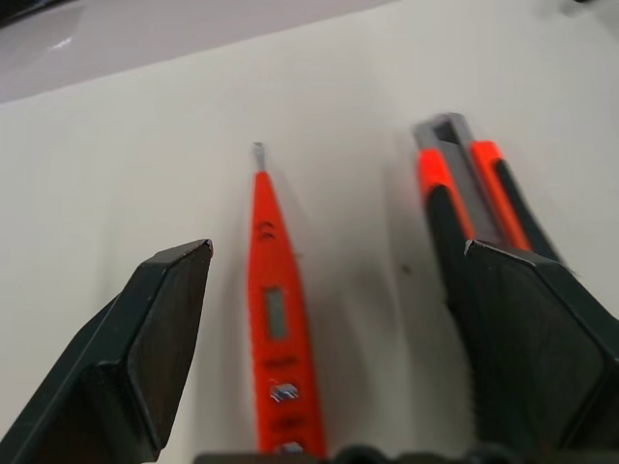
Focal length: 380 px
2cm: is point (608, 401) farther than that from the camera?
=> Yes
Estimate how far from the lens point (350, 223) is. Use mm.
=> 137mm
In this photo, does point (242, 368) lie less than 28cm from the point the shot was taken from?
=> Yes
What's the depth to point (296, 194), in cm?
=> 14.7cm
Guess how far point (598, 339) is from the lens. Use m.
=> 0.060m
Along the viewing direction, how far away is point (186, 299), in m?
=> 0.083m
